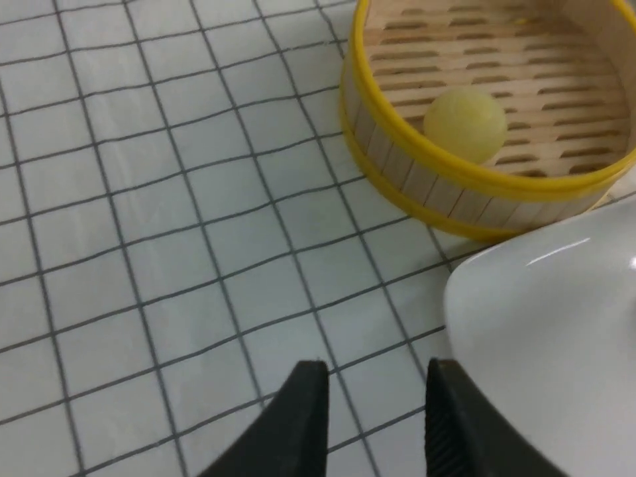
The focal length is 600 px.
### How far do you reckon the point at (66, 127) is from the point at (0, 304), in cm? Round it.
Roughly 13 cm.

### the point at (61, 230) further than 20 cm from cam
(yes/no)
Yes.

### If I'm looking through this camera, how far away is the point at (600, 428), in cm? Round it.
Roughly 35 cm.

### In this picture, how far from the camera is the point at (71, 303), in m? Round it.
Roughly 0.36 m.

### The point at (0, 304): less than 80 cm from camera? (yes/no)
Yes.

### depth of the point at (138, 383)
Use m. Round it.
Roughly 0.34 m.

